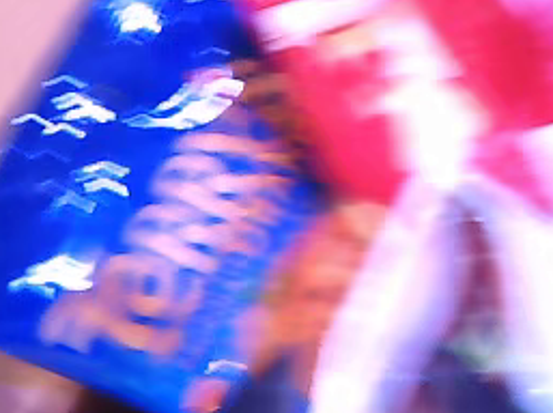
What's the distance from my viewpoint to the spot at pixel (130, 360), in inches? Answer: 9.6 inches.
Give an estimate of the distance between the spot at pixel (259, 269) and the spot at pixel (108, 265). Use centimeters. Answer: 3.8 centimeters.
